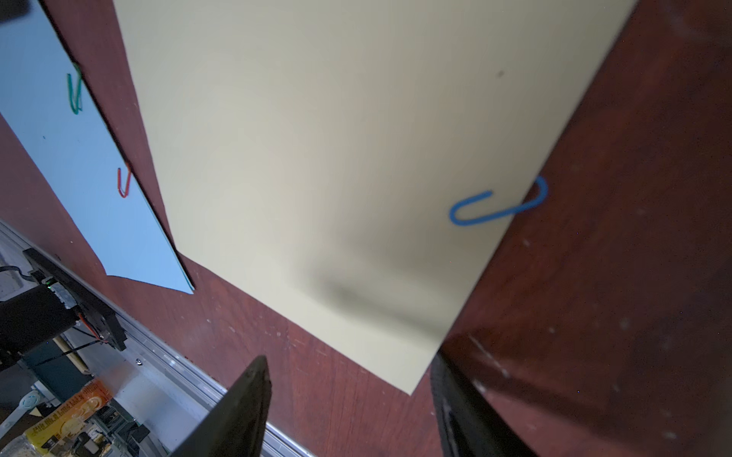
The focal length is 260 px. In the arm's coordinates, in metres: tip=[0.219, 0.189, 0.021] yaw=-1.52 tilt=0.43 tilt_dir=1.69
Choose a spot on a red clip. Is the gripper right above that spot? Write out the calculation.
Red clip: pixel (123, 194)
Spot straight below the gripper: (370, 337)
Error right in the picture ≈ -0.157 m
Error up in the picture ≈ 0.033 m
Picture right, in the arm's axes = (cos(yaw), sin(yaw)) = (cos(-1.52), sin(-1.52)) = (0.051, -0.999)
Picture up, in the arm's axes = (-sin(yaw), cos(yaw)) = (0.999, 0.051)
Move = error right × picture right + error up × picture up = -0.157 × (0.051, -0.999) + 0.033 × (0.999, 0.051) = (0.025, 0.159) m
Goal = tip + move = (0.219, 0.189) + (0.025, 0.159) = (0.244, 0.348) m
Distance to move = √(0.025² + 0.159²) = 0.161 m
Lined up (within 0.02 m)? 0.161 ≥ 0.02, so no
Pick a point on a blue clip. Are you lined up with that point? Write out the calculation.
Blue clip: pixel (514, 210)
Spot straight below the gripper: (370, 337)
Error right in the picture ≈ 0.036 m
Error up in the picture ≈ 0.063 m
Picture right, in the arm's axes = (cos(yaw), sin(yaw)) = (cos(-1.52), sin(-1.52)) = (0.051, -0.999)
Picture up, in the arm's axes = (-sin(yaw), cos(yaw)) = (0.999, 0.051)
Move = error right × picture right + error up × picture up = 0.036 × (0.051, -0.999) + 0.063 × (0.999, 0.051) = (0.065, -0.033) m
Goal = tip + move = (0.219, 0.189) + (0.065, -0.033) = (0.284, 0.156) m
Distance to move = √(0.065² + (-0.033)²) = 0.073 m
Lined up (within 0.02 m)? 0.073 ≥ 0.02, so no
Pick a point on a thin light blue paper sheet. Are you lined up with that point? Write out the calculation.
Thin light blue paper sheet: pixel (67, 141)
Spot straight below the gripper: (370, 337)
Error right in the picture ≈ -0.198 m
Error up in the picture ≈ 0.057 m
Picture right, in the arm's axes = (cos(yaw), sin(yaw)) = (cos(-1.52), sin(-1.52)) = (0.051, -0.999)
Picture up, in the arm's axes = (-sin(yaw), cos(yaw)) = (0.999, 0.051)
Move = error right × picture right + error up × picture up = -0.198 × (0.051, -0.999) + 0.057 × (0.999, 0.051) = (0.047, 0.201) m
Goal = tip + move = (0.219, 0.189) + (0.047, 0.201) = (0.266, 0.390) m
Distance to move = √(0.047² + 0.201²) = 0.206 m
Lined up (within 0.02 m)? 0.206 ≥ 0.02, so no
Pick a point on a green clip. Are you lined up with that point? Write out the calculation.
Green clip: pixel (74, 103)
Spot straight below the gripper: (370, 337)
Error right in the picture ≈ -0.165 m
Error up in the picture ≈ 0.078 m
Picture right, in the arm's axes = (cos(yaw), sin(yaw)) = (cos(-1.52), sin(-1.52)) = (0.051, -0.999)
Picture up, in the arm's axes = (-sin(yaw), cos(yaw)) = (0.999, 0.051)
Move = error right × picture right + error up × picture up = -0.165 × (0.051, -0.999) + 0.078 × (0.999, 0.051) = (0.070, 0.169) m
Goal = tip + move = (0.219, 0.189) + (0.070, 0.169) = (0.289, 0.358) m
Distance to move = √(0.070² + 0.169²) = 0.183 m
Lined up (within 0.02 m)? 0.183 ≥ 0.02, so no
